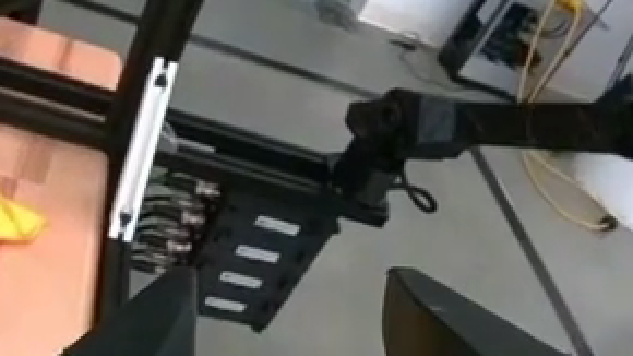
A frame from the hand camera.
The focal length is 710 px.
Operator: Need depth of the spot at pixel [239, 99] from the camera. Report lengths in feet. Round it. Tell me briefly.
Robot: 9 feet from the camera.
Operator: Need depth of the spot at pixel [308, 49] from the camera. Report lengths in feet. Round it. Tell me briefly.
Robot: 11 feet from the camera.
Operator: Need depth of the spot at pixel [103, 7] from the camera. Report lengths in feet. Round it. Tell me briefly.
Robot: 8 feet from the camera.
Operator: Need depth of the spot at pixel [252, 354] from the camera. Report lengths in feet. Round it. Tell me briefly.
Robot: 5 feet from the camera.
